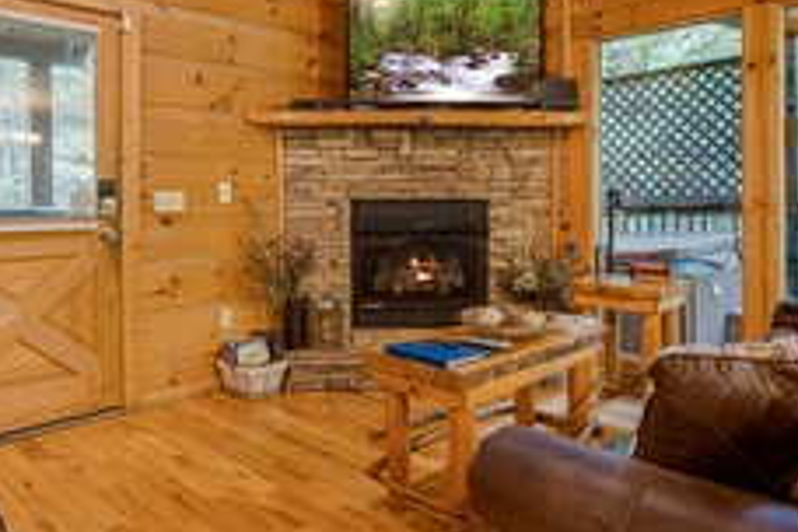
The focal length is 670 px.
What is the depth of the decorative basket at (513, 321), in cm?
254.3
